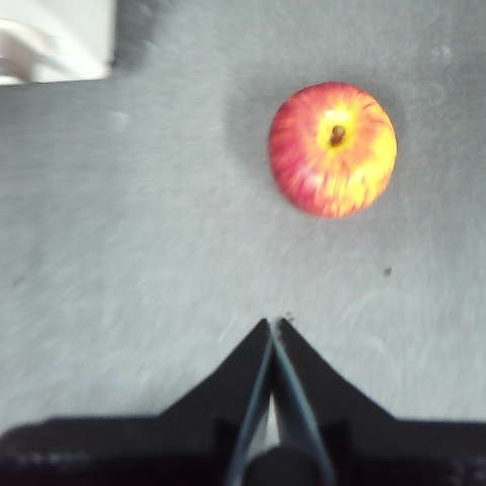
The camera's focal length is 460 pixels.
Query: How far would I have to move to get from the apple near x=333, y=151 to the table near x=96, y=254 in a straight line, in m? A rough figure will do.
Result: 0.17 m.
